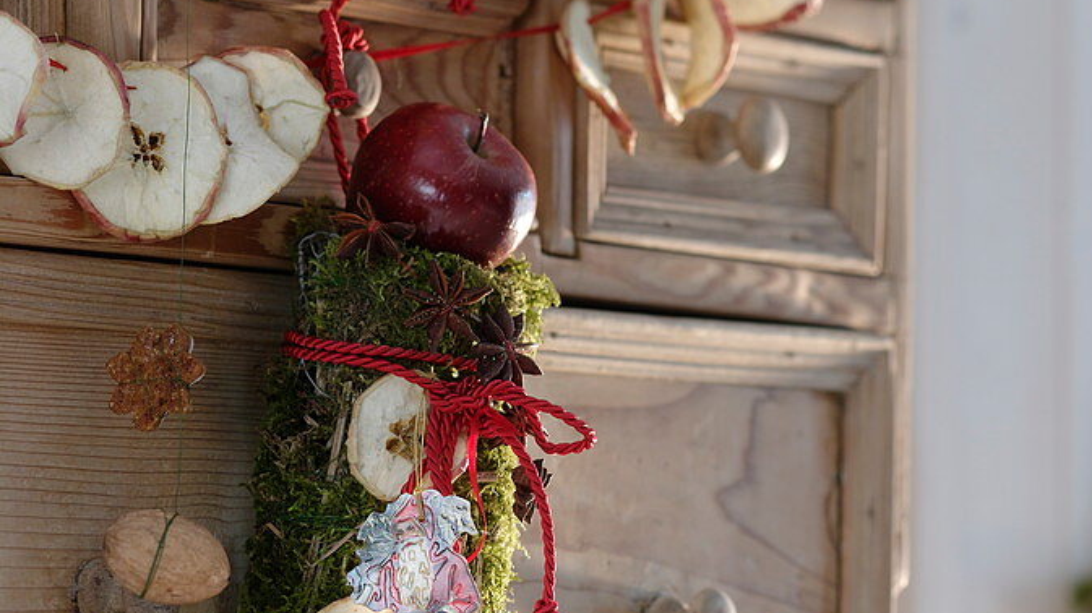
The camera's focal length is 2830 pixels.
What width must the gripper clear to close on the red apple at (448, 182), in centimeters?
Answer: approximately 7.4 centimeters
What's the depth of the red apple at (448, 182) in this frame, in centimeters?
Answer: approximately 113.9 centimeters
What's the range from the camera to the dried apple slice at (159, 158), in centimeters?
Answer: approximately 111.4 centimeters
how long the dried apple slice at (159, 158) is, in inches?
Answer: approximately 2.7 inches
